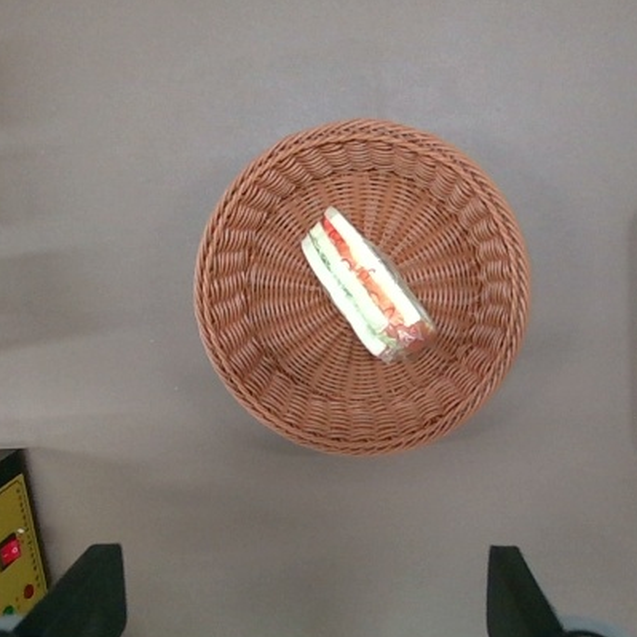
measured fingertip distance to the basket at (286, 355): 44.1 cm
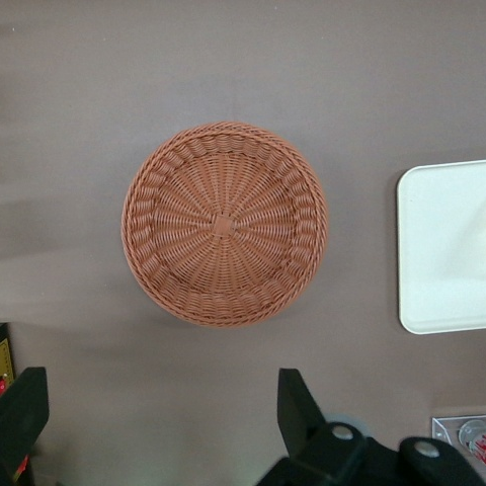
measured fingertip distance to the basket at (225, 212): 44.9 cm
